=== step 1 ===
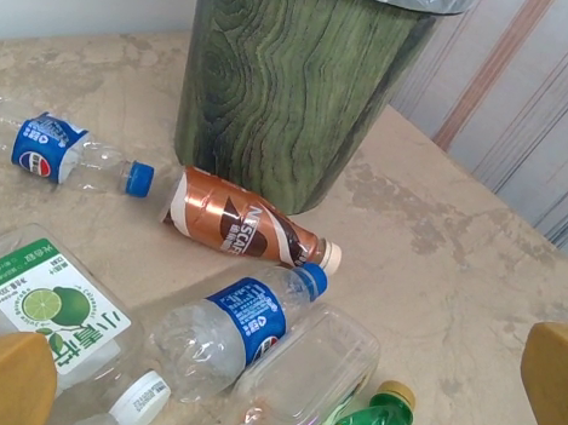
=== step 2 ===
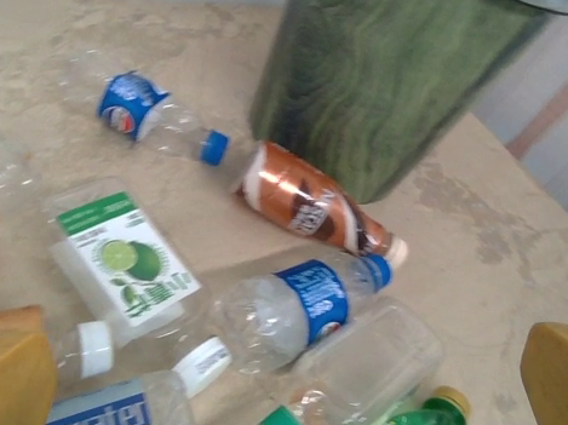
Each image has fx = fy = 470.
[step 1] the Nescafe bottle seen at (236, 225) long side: 6.3 inches.
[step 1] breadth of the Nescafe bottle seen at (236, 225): 2.0 inches.
